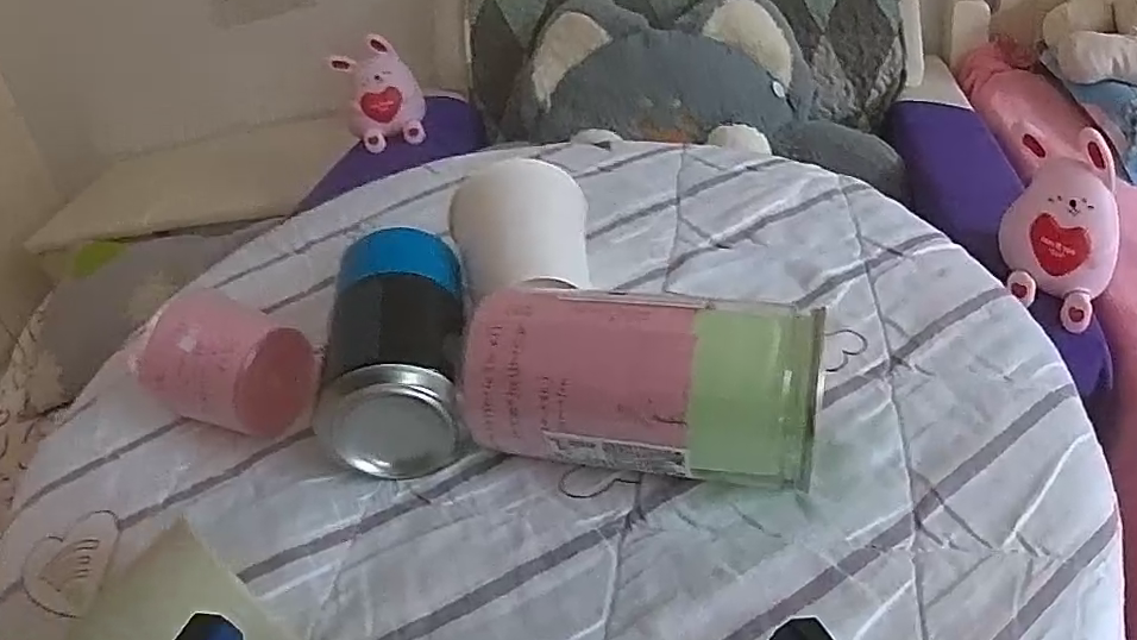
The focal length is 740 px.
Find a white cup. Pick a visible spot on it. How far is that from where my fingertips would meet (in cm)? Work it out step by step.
Where the fingertips would meet: pixel (506, 633), depth ≈ 12.9 cm
White cup: pixel (521, 221), depth ≈ 33.1 cm
Ahead = object depth − fingertip depth = 33.1 − 12.9 = 20.2 cm
Right of the fingertips ≈ 0.9 cm
Down from the fingertips ≈ -13.4 cm
Straight-line distance = √(ahead² + right² + down²) = √(20.2² + 0.9² + (-13.4)²) = 24.3 cm
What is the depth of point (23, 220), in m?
1.710
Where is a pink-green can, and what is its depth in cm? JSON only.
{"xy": [646, 382], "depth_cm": 24.5}
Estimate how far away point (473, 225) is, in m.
0.343
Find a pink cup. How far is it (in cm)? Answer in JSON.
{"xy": [224, 358], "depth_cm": 31.5}
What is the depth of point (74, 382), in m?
1.160
